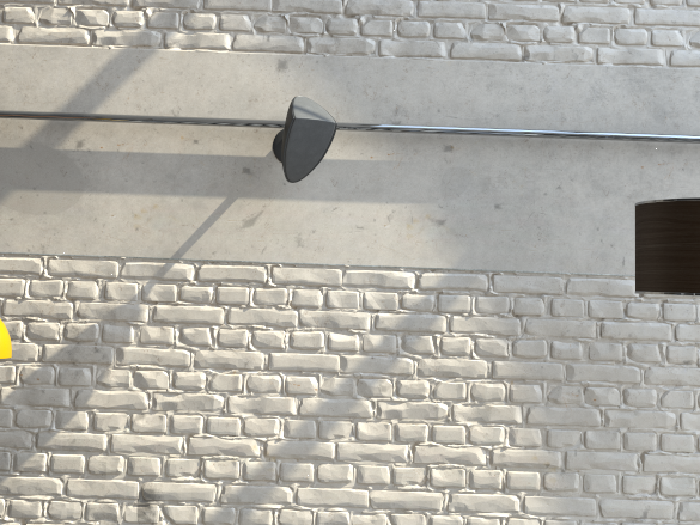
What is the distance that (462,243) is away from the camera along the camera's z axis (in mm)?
3902

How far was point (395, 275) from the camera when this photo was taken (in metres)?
3.89

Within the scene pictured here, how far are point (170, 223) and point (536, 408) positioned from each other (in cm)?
148

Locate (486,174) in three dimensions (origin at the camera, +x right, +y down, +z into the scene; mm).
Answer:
(503, -327, 3909)

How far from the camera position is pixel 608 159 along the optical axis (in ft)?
12.9

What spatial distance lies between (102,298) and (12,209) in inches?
18.4

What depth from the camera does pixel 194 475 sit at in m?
3.87

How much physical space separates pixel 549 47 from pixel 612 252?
80cm

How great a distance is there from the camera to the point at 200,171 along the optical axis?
3881mm

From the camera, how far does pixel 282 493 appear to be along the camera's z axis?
3867 millimetres

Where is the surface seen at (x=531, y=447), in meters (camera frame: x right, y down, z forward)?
(0.65, 0.66, 3.90)

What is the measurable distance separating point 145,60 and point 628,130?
182cm

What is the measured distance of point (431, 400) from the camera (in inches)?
153

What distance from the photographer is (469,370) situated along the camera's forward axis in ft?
12.8

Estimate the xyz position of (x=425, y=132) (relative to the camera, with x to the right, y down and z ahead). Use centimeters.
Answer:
(28, -48, 386)

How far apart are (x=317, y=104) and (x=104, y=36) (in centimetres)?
88

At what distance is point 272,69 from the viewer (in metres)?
3.89

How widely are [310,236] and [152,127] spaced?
71 centimetres
